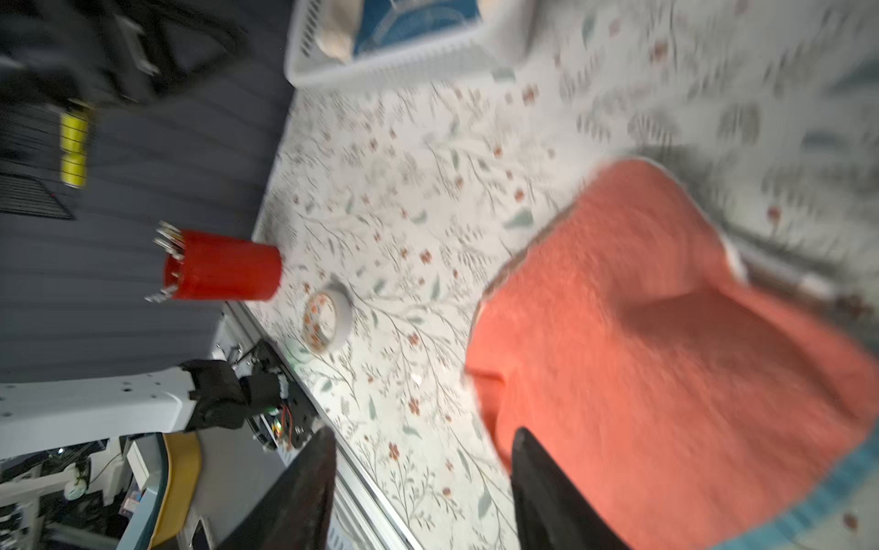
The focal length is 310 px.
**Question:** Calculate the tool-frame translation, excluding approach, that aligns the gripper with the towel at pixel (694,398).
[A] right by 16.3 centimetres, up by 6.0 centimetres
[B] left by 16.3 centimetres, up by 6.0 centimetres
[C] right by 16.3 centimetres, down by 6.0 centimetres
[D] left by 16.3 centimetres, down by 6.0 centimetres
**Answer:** [C] right by 16.3 centimetres, down by 6.0 centimetres

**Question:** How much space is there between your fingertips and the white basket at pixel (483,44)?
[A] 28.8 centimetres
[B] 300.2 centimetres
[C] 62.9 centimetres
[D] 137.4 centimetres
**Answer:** [A] 28.8 centimetres

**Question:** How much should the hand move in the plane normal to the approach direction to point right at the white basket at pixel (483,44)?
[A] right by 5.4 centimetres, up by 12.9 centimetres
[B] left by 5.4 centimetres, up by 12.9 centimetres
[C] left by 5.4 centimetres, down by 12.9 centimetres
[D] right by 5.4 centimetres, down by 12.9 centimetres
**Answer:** [A] right by 5.4 centimetres, up by 12.9 centimetres

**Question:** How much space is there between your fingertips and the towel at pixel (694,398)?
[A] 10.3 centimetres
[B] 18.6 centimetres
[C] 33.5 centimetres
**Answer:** [B] 18.6 centimetres

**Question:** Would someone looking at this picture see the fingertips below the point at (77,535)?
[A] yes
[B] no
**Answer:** [B] no

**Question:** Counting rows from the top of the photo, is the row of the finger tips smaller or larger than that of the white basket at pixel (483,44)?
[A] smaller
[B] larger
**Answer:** [B] larger

